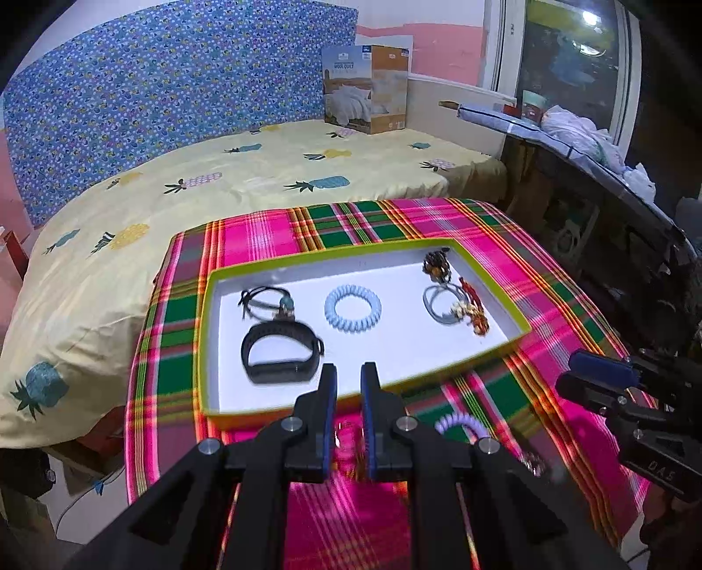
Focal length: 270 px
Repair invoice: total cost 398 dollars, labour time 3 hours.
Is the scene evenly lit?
No, the bed and table are well lit but the right side is quite dark.
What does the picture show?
A black gripper faces a plaid-covered table with bracelets and coils in and around a shallow white tray, with a bed behind it.
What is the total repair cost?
The total repair cost is 398 dollars.
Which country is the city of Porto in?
Portugal
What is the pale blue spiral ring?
A coiled hair tie
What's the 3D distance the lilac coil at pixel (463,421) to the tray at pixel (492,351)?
6.2 cm.
